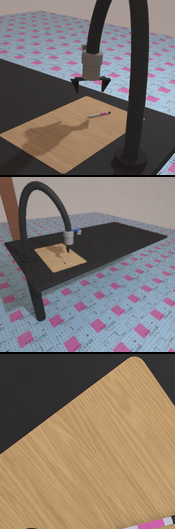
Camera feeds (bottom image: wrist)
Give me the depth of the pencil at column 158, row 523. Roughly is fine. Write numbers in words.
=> one hundred ninety-nine millimetres
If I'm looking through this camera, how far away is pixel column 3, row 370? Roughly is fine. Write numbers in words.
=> two hundred ten millimetres
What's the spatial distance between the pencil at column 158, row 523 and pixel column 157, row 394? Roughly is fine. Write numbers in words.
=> one hundred twenty-six millimetres
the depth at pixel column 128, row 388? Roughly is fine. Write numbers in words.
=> one hundred ninety-seven millimetres
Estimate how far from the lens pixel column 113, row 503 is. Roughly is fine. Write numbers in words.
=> two hundred ten millimetres
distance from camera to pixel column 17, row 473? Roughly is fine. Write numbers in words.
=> two hundred seventeen millimetres
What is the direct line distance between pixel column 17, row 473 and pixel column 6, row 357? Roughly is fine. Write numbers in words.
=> one hundred eleven millimetres
